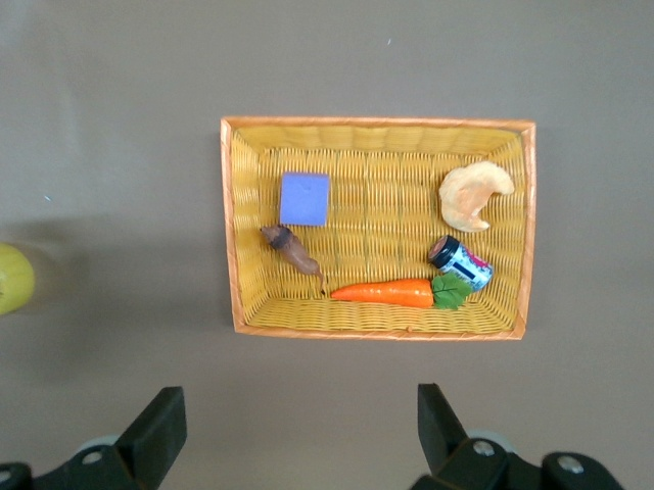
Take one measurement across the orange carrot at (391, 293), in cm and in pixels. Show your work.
Physical span ≈ 14.0 cm
Opposite edges: (332, 293), (432, 293)
Span in the image = 432 − 332 = 100 px
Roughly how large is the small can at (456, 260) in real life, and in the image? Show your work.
Physical span ≈ 8.5 cm
Opposite edges: (435, 244), (486, 283)
Span in the image = √((486 − 435)² + (283 − 244)²) = 64 px
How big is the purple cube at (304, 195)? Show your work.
Physical span ≈ 6.6 cm
Opposite edges: (303, 225), (305, 173)
Span in the image = √((305 − 303)² + (225 − 173)²) = 52 px
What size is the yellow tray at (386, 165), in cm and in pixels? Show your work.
Physical span ≈ 39.3 cm
Opposite edges: (226, 227), (533, 230)
Span in the image = √((533 − 226)² + (230 − 227)²) = 307 px
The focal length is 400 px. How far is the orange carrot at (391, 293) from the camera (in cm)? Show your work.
Distance = focal length × physical span / span in the image = 400 × 14.0 / 100 = 56.0 cm
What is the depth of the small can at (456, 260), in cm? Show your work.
Distance = focal length × physical span / span in the image = 400 × 8.5 / 64 = 53.1 cm
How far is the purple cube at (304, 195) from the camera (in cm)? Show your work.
Distance = focal length × physical span / span in the image = 400 × 6.6 / 52 = 50.8 cm
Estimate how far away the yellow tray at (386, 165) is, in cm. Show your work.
Distance = focal length × physical span / span in the image = 400 × 39.3 / 307 = 51.2 cm
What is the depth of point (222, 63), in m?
0.54
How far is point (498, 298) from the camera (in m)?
0.55
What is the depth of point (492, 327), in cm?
53.9
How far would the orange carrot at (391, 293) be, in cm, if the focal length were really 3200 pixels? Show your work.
Distance = focal length × physical span / span in the image = 3200 × 14.0 / 100 = 448.0 cm
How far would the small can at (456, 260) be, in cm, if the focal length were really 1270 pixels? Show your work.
Distance = focal length × physical span / span in the image = 1270 × 8.5 / 64 = 168.7 cm
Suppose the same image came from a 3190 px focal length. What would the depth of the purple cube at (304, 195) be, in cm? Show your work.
Distance = focal length × physical span / span in the image = 3190 × 6.6 / 52 = 404.9 cm
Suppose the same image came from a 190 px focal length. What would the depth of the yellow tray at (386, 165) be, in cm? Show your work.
Distance = focal length × physical span / span in the image = 190 × 39.3 / 307 = 24.3 cm
